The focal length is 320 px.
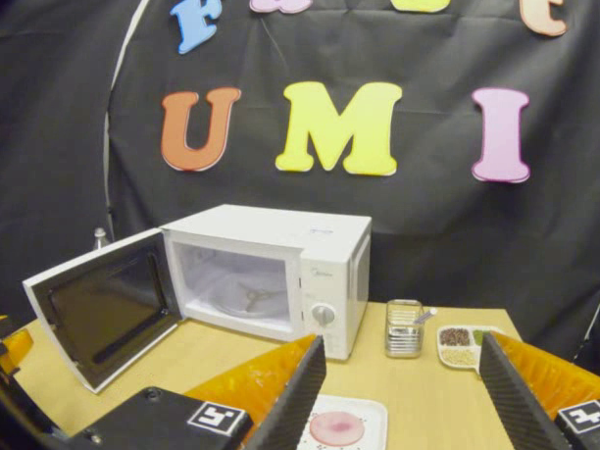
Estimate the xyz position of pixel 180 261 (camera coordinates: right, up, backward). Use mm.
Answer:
(-292, -97, -720)

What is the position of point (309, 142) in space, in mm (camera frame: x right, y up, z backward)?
(20, 274, -911)

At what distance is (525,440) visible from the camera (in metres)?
0.057

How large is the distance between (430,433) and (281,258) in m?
0.431

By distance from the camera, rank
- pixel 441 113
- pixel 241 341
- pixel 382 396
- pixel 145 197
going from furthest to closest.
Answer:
1. pixel 145 197
2. pixel 441 113
3. pixel 241 341
4. pixel 382 396

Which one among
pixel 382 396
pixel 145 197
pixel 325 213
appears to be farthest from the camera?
pixel 145 197

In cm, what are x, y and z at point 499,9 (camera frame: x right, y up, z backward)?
(55.7, 79.0, -61.9)

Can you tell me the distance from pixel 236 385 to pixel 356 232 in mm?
623

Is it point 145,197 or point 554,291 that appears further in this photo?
point 145,197

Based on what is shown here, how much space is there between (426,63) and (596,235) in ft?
2.637

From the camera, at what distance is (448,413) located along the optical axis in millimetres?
397

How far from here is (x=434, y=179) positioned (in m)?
0.807

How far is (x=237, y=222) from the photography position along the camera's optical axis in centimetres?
78.2

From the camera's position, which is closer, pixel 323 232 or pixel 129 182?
pixel 323 232

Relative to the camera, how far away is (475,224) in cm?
79.0

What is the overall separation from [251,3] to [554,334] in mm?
1710

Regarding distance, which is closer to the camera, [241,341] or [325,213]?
[241,341]

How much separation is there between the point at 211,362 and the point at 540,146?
1041 millimetres

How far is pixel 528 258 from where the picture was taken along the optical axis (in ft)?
2.449

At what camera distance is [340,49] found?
0.826 meters

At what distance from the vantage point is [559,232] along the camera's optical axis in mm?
695

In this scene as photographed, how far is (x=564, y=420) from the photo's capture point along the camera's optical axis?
0.152 ft

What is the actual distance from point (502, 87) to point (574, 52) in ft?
1.020
